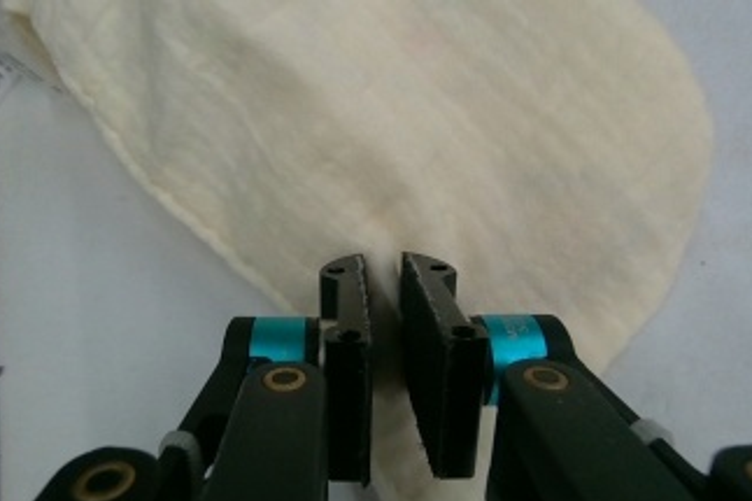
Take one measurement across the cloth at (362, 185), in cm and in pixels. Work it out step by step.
Actual size: about 15.6 cm
Edges: (143, 185), (701, 185)
Apparent size = 701 - 143 = 558 px
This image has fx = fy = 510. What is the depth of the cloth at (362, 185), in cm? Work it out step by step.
Distance = focal length * actual size / apparent size = 510 * 15.6 / 558 = 14.3 cm
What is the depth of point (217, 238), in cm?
13.8
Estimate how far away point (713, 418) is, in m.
0.106
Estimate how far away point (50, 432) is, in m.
0.128
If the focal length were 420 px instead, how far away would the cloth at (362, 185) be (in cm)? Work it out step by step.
Distance = focal length * actual size / apparent size = 420 * 15.6 / 558 = 11.7 cm
